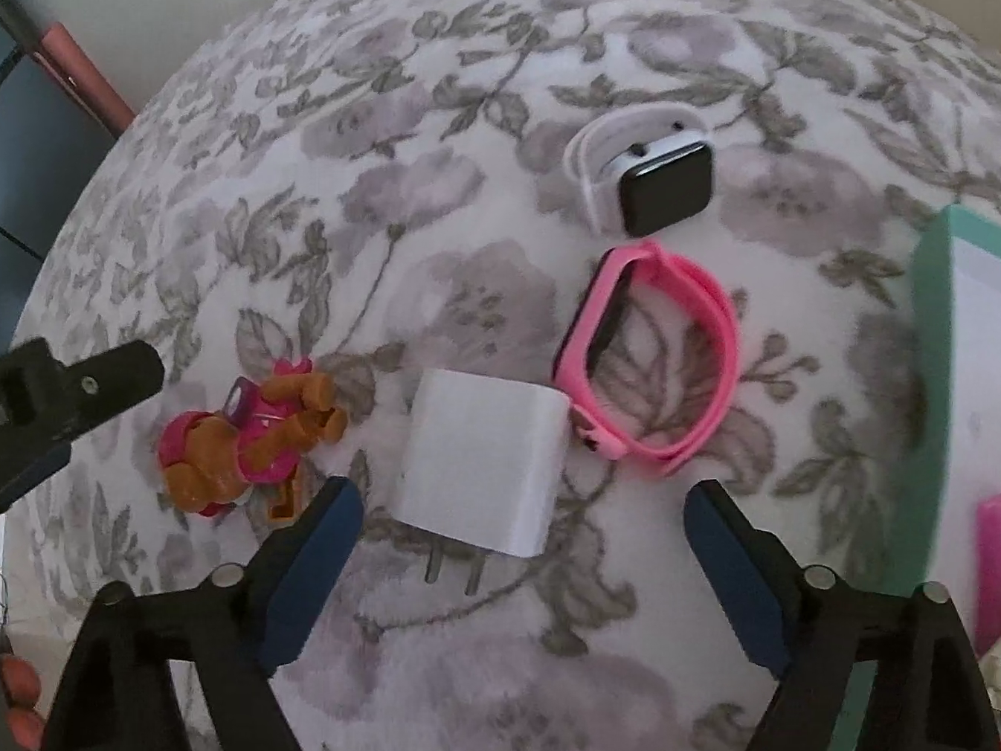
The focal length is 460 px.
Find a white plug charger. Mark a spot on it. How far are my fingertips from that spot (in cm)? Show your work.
Where the fingertips would meet: pixel (523, 480), depth ≈ 12.9 cm
White plug charger: pixel (483, 459), depth ≈ 10.6 cm
Ahead = object depth − fingertip depth = 10.6 − 12.9 = -2.3 cm
Right of the fingertips ≈ -1.0 cm
Down from the fingertips ≈ -1.2 cm
Straight-line distance = √(ahead² + right² + down²) = √((-2.3)² + (-1.0)² + (-1.2)²) = 2.8 cm
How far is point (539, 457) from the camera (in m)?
0.105
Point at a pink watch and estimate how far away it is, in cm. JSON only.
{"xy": [645, 262], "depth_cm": 12.7}
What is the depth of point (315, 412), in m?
0.138
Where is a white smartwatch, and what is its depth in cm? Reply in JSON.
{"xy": [641, 164], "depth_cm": 12.2}
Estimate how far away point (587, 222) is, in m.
0.154
